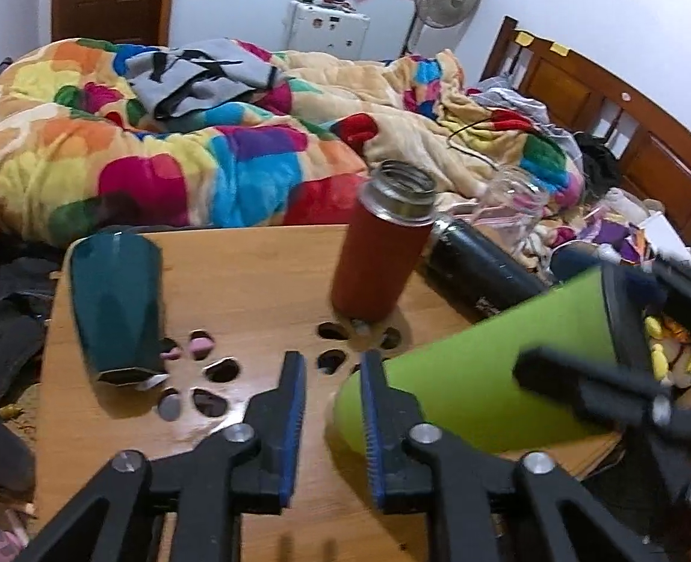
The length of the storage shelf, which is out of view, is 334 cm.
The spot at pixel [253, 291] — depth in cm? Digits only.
30.7
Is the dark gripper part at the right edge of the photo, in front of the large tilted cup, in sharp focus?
No, that part appears blurred.
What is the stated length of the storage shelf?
The stated length of the storage shelf is 334 cm.
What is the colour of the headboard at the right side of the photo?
The headboard is brown.
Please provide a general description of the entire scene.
The photo shows a wooden table with clusters of holes in its surface, holding several cups and bottles, with gripper fingers in the foreground. Behind the table is an untidy bed covered with a multicoloured quilt and some loose clothing. A fan is partly visible in the background.
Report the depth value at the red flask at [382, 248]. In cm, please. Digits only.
25.3
